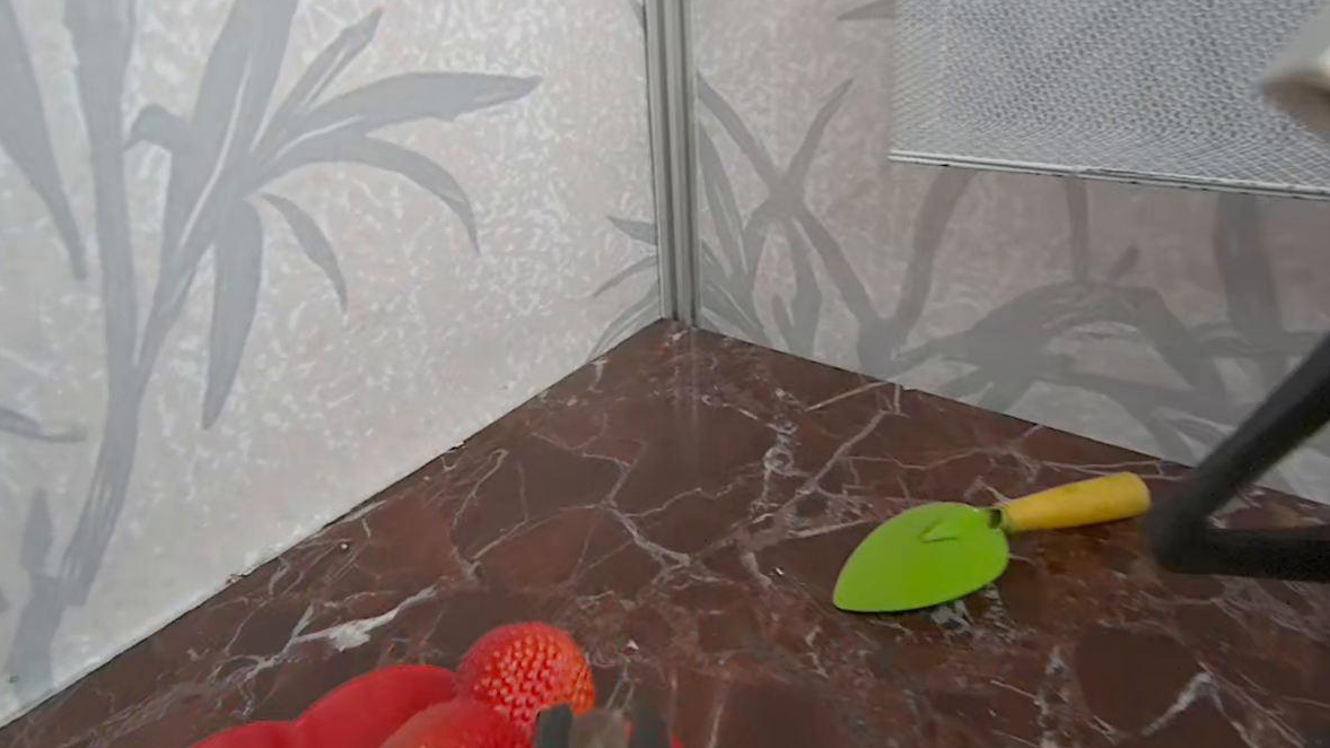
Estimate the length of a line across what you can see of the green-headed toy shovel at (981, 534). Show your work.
True size ~ 20.3 cm
Edges: (834, 593), (1131, 474)
Size in the image = sqrt((1131 - 834)**2 + (593 - 474)**2) = 320 px
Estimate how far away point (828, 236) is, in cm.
71.0
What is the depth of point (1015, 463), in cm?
53.7
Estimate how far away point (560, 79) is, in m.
0.670
